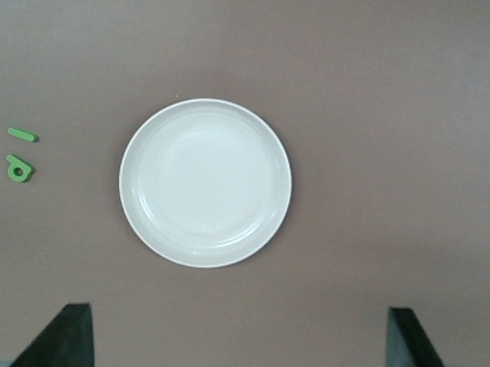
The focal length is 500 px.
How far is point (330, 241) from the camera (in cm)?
61.7
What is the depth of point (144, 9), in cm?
58.5
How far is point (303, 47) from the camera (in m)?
0.598
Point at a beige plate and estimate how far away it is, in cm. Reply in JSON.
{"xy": [204, 184], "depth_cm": 60.0}
